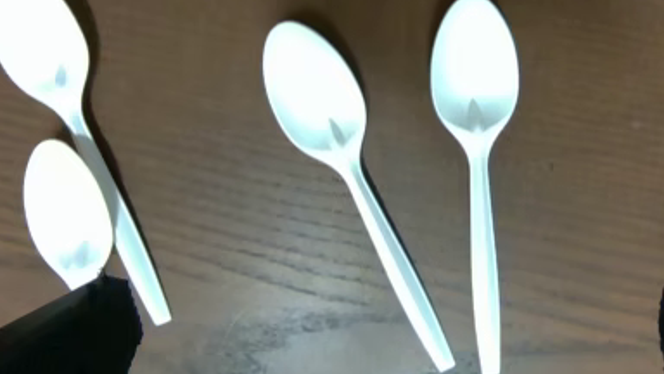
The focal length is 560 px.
the white spoon located at (63, 196) side-to-side offset - 14.0 cm to the left
estimated depth of the white spoon located at (63, 196) - 23.8 cm
